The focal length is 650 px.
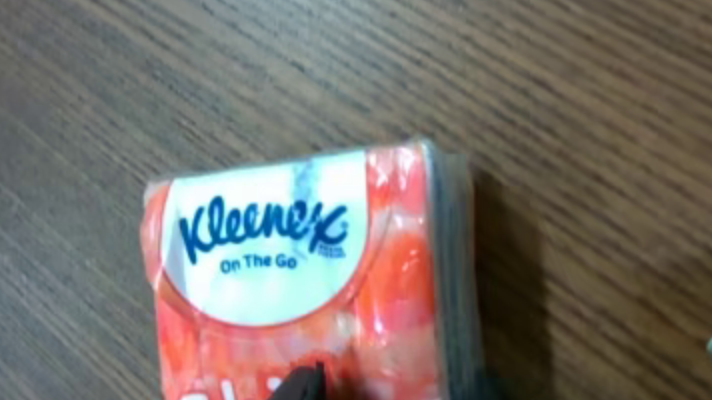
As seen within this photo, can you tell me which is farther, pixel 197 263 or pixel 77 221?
pixel 77 221

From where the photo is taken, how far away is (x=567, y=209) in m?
0.114

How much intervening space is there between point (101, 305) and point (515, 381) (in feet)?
0.300

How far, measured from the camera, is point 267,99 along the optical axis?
0.136 metres

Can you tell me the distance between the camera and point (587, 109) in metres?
0.113

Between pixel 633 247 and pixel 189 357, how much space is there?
0.251ft

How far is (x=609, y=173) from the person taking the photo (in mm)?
112

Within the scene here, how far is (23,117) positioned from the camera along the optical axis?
0.520 feet

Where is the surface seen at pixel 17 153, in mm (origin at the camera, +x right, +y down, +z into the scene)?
(-80, -11, 159)

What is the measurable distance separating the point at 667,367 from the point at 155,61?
120 mm

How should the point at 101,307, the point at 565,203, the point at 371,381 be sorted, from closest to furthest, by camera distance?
the point at 371,381, the point at 565,203, the point at 101,307

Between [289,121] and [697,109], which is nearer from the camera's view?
[697,109]

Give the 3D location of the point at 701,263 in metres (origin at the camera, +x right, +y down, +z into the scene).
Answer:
(0.058, 0.011, 0.106)

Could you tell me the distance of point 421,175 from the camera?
0.094 meters

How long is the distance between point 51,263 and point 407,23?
0.098 m

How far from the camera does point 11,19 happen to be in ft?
0.528

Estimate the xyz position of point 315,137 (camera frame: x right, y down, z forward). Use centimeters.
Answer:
(-0.8, -1.3, 13.2)

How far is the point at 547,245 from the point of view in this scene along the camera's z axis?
115mm

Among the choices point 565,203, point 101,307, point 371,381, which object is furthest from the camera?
point 101,307

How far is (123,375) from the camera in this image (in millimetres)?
147

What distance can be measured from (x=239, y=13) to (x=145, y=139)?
35 mm

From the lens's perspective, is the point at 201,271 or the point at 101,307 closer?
the point at 201,271

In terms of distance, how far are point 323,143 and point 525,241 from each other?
0.145 feet
